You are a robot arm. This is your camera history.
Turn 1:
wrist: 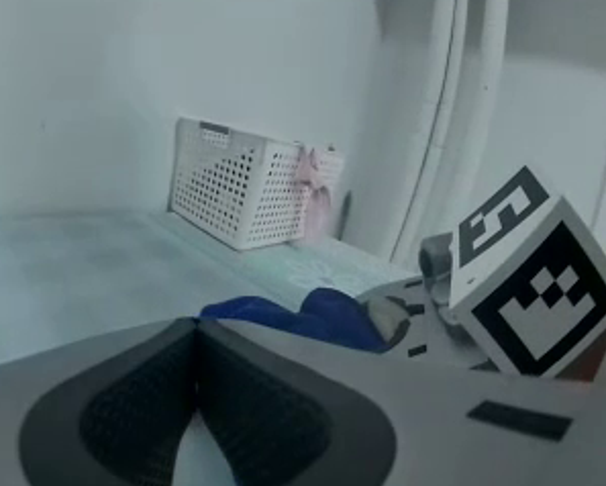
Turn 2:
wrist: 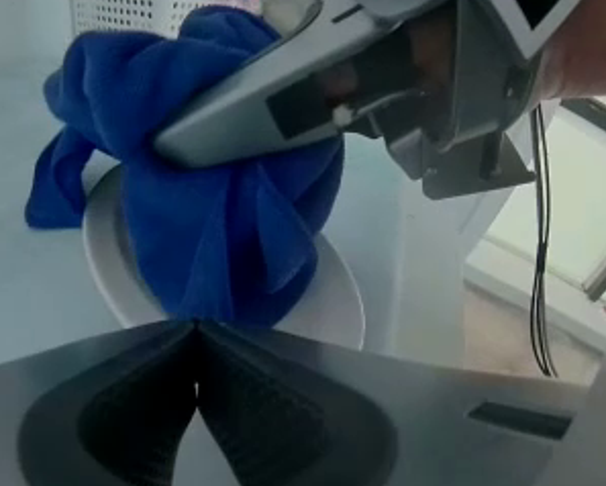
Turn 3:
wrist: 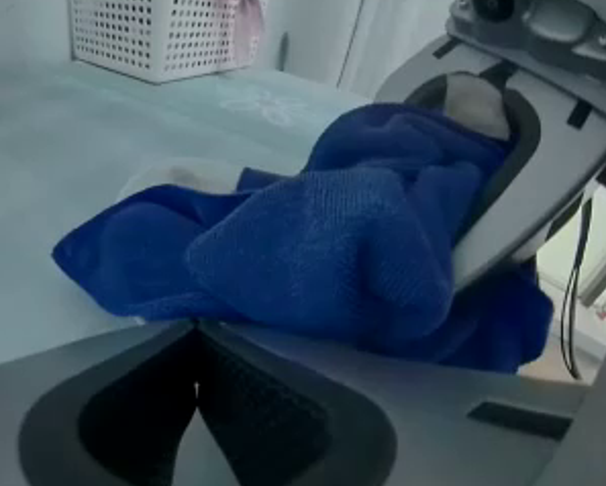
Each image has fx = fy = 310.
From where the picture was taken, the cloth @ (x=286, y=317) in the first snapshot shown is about 21 centimetres away.
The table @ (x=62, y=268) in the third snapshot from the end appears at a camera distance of 32 centimetres.
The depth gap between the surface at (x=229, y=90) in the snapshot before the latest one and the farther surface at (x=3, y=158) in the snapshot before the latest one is 6 centimetres.
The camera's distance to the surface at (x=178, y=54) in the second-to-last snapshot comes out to 10 centimetres.
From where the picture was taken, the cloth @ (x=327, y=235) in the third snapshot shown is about 8 centimetres away.
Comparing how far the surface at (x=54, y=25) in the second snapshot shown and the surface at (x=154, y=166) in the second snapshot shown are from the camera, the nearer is the surface at (x=154, y=166) in the second snapshot shown.
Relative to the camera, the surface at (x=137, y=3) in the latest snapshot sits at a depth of 28 centimetres.
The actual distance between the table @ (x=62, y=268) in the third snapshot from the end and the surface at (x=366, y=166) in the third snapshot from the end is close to 140 centimetres.
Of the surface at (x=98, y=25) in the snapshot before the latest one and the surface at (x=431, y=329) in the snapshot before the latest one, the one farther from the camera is the surface at (x=98, y=25) in the snapshot before the latest one.
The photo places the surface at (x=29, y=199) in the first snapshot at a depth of 37 centimetres.
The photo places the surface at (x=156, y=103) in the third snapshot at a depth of 32 centimetres.
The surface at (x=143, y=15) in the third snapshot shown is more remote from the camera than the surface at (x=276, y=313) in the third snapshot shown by 19 centimetres.
